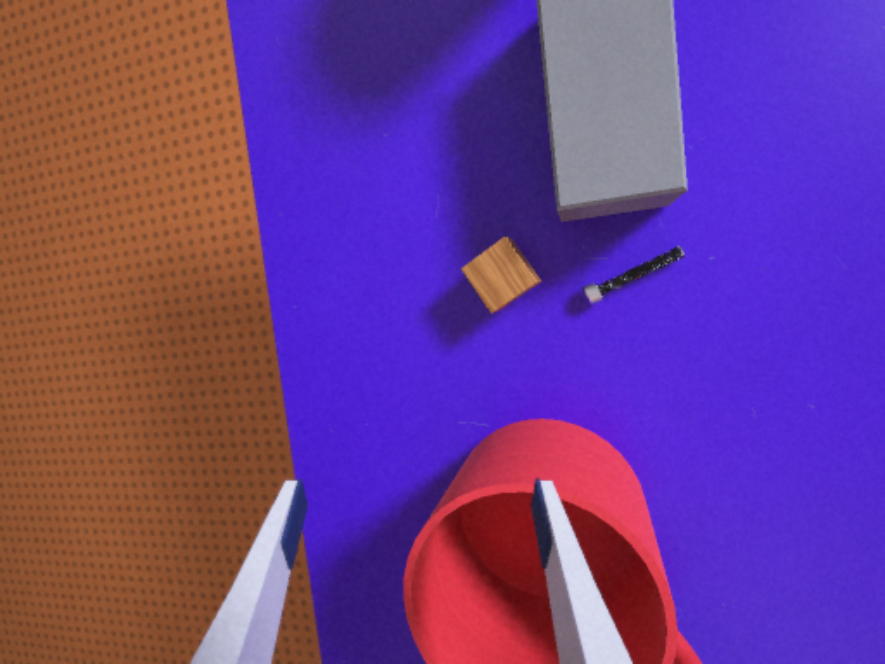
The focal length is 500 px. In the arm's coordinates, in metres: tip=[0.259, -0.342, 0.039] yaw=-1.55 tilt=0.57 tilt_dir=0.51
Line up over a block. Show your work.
Block: at (500, 274)
Going straight down, the gripper lands at: (491, 396)
Error right in the picture ≈ 0.006 m
Error up in the picture ≈ 0.059 m
Picture right, in the arm's axes = (cos(yaw), sin(yaw)) = (cos(-1.55), sin(-1.55)) = (0.021, -1.000)
Picture up, in the arm's axes = (-sin(yaw), cos(yaw)) = (1.000, 0.021)
Move = error right × picture right + error up × picture up = 0.006 × (0.021, -1.000) + 0.059 × (1.000, 0.021) = (0.059, -0.005) m
New position = tip + move = (0.259, -0.342) + (0.059, -0.005) = (0.318, -0.347) m
Length of the move = √(0.059² + (-0.005)²) = 0.059 m
Lined up before moving (within 0.02 m)? 0.059 ≥ 0.02, so no
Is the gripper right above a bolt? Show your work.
Bolt: at (631, 274)
Going straight down, the gripper lands at: (491, 396)
Error right in the picture ≈ 0.060 m
Error up in the picture ≈ 0.060 m
Picture right, in the arm's axes = (cos(yaw), sin(yaw)) = (cos(-1.55), sin(-1.55)) = (0.021, -1.000)
Picture up, in the arm's axes = (-sin(yaw), cos(yaw)) = (1.000, 0.021)
Move = error right × picture right + error up × picture up = 0.060 × (0.021, -1.000) + 0.060 × (1.000, 0.021) = (0.061, -0.059) m
New position = tip + move = (0.259, -0.342) + (0.061, -0.059) = (0.320, -0.401) m
Length of the move = √(0.061² + (-0.059)²) = 0.085 m
Lined up (within 0.02 m)? 0.085 ≥ 0.02, so no
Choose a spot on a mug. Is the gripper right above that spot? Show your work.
Mug: at (496, 559)
Going straight down, the gripper lands at: (491, 396)
Error right in the picture ≈ 0.005 m
Error up in the picture ≈ -0.081 m
Picture right, in the arm's axes = (cos(yaw), sin(yaw)) = (cos(-1.55), sin(-1.55)) = (0.021, -1.000)
Picture up, in the arm's axes = (-sin(yaw), cos(yaw)) = (1.000, 0.021)
Move = error right × picture right + error up × picture up = 0.005 × (0.021, -1.000) + (-0.081) × (1.000, 0.021) = (-0.081, -0.007) m
New position = tip + move = (0.259, -0.342) + (-0.081, -0.007) = (0.178, -0.349) m
Length of the move = √((-0.081)² + (-0.007)²) = 0.081 m
Lined up (within 0.02 m)? 0.081 ≥ 0.02, so no
